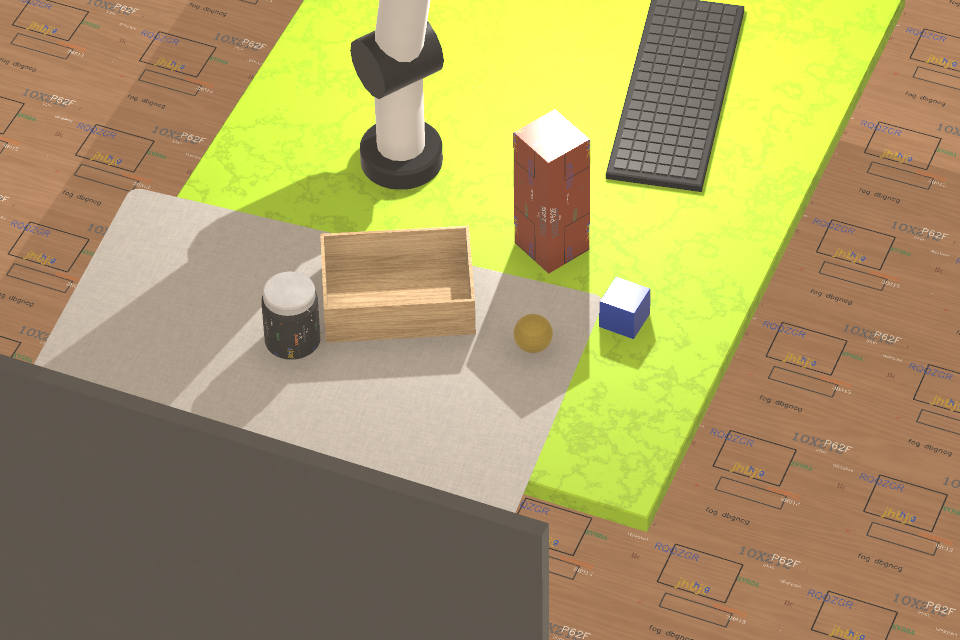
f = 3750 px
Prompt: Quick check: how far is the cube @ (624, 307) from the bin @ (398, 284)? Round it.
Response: 1 foot

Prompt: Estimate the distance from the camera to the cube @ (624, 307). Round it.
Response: Looks like 16 feet.

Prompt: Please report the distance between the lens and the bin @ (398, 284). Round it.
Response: Roughly 16 feet.

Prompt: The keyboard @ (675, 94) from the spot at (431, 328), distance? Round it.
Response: Estimated: 2 feet.

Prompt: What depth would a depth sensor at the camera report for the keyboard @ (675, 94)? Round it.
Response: 17 feet.

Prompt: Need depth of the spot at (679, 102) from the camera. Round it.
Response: Depth: 17 feet.

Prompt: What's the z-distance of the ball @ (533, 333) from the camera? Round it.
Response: The camera is 16 feet from the ball @ (533, 333).

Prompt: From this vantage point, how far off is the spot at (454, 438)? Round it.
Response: Roughly 15 feet.

